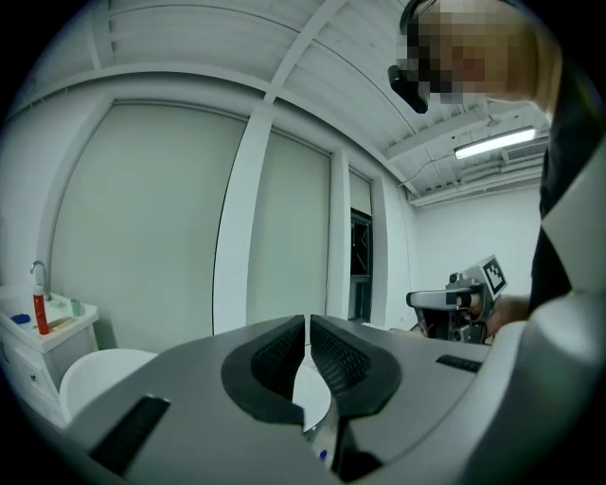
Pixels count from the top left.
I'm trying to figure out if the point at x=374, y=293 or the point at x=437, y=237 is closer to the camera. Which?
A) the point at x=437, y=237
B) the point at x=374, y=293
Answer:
B)
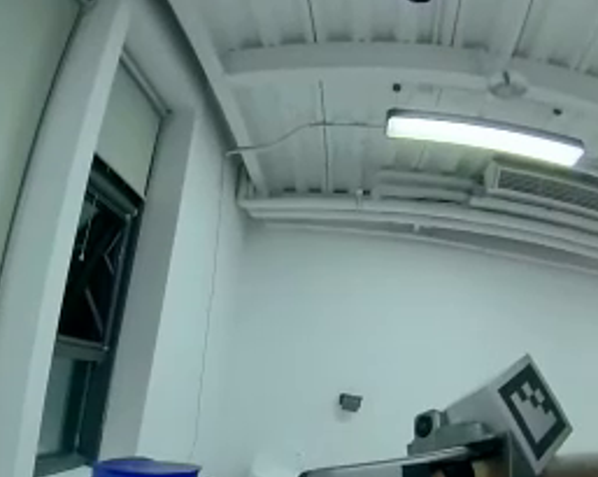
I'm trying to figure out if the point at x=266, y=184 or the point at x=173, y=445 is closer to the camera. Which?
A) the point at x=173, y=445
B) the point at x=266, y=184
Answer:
A)
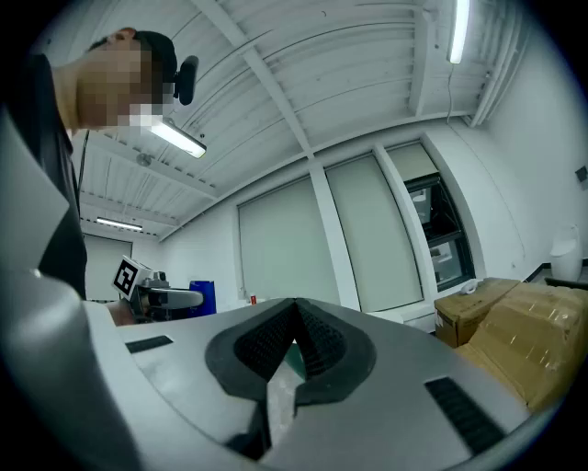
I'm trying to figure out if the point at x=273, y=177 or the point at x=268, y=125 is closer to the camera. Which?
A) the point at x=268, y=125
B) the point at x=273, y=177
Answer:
A)
